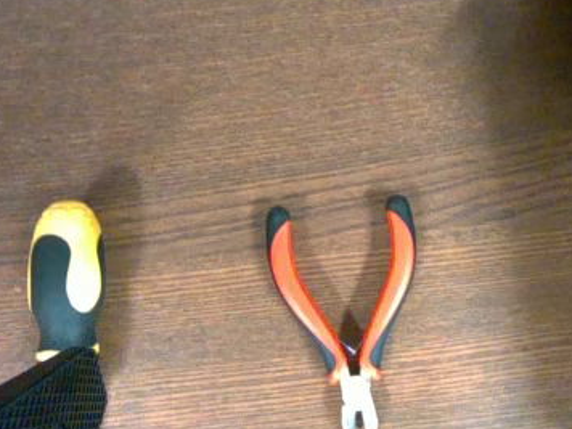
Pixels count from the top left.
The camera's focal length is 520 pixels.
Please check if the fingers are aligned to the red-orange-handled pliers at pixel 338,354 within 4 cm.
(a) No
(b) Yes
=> a
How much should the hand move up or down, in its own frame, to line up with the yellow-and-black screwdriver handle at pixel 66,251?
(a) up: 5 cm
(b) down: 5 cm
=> b
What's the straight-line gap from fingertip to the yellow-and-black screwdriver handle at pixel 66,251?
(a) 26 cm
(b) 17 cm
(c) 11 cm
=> b
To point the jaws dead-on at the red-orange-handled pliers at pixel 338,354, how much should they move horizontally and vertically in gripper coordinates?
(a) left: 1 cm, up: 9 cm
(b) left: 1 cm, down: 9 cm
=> b
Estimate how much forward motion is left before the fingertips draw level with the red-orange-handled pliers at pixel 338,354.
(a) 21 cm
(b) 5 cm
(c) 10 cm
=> c
